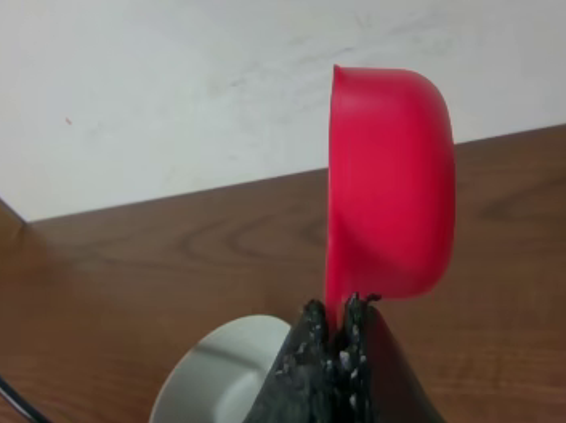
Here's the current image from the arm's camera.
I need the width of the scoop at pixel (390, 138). I'd put it at 0.025 m.
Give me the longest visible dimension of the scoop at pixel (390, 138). It's 0.048 m long.
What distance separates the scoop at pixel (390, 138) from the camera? I'd say 0.102 m.
